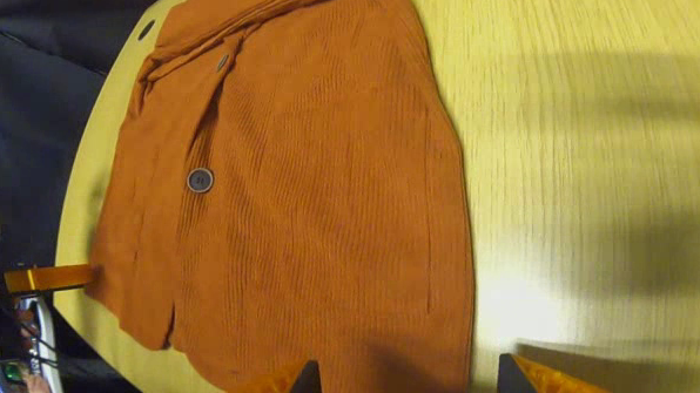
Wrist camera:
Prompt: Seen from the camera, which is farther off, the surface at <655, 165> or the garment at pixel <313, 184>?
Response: the garment at pixel <313, 184>

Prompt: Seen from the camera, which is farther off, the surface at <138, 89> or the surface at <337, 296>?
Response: the surface at <138, 89>

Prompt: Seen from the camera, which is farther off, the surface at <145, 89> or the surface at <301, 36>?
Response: the surface at <145, 89>

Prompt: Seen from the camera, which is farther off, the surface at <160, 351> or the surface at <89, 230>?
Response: the surface at <89, 230>

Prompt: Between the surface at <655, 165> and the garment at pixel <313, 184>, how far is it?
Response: about 18.7 centimetres

